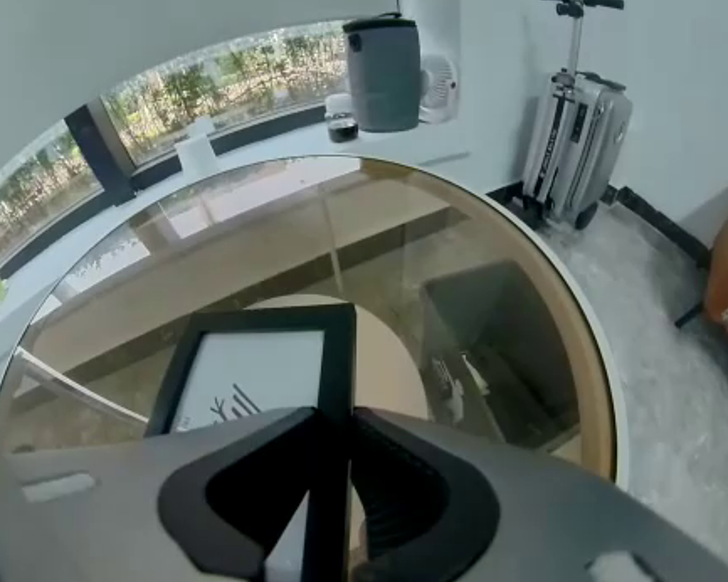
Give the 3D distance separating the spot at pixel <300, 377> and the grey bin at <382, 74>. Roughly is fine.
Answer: 630 mm.
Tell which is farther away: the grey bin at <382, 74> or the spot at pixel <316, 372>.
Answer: The grey bin at <382, 74>.
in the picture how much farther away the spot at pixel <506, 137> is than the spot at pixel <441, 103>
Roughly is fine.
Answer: 182 mm.
